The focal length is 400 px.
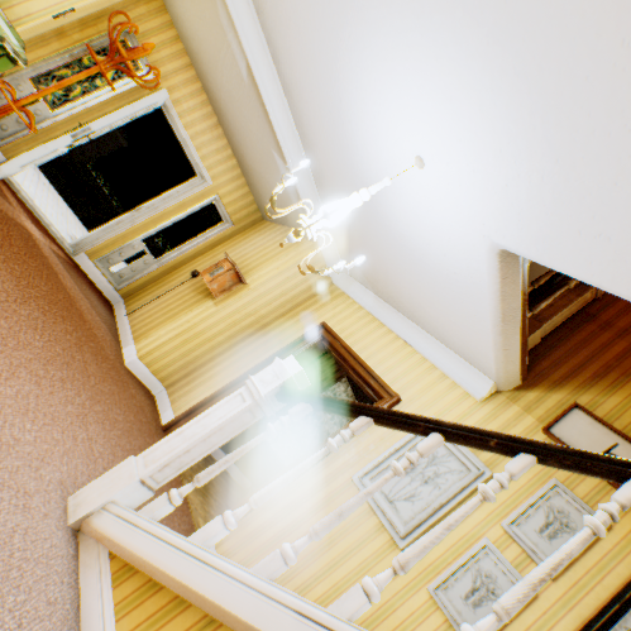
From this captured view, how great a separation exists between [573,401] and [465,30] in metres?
3.21

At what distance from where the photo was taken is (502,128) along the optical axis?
7.31 feet

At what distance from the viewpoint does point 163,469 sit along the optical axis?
2.52 m

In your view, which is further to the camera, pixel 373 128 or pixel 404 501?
pixel 404 501

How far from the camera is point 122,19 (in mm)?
4863

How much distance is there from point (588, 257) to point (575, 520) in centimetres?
208

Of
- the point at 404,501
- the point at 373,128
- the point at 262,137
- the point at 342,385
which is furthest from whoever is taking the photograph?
the point at 342,385

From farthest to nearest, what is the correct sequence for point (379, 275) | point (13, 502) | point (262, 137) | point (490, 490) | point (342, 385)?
point (342, 385) > point (262, 137) > point (379, 275) > point (13, 502) > point (490, 490)

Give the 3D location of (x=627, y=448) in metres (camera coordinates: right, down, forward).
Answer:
(2.51, 1.06, 3.27)

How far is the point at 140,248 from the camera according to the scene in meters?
6.35

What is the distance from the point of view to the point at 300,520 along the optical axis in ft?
12.3

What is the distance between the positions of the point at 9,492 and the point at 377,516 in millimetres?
2684

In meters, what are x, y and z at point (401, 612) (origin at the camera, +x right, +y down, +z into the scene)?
(0.63, 2.17, 3.01)

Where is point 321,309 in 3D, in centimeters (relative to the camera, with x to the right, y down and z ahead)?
(9, -10, 580)

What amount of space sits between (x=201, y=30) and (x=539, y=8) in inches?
173

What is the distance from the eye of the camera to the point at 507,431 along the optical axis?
12.1 feet

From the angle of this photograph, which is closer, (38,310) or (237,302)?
(38,310)

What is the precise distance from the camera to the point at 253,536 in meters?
3.77

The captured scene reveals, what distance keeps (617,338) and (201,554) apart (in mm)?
4185

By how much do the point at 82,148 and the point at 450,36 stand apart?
17.1 m

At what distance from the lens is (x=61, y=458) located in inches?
105

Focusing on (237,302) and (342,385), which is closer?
(237,302)

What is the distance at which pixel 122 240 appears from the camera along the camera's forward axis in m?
6.07
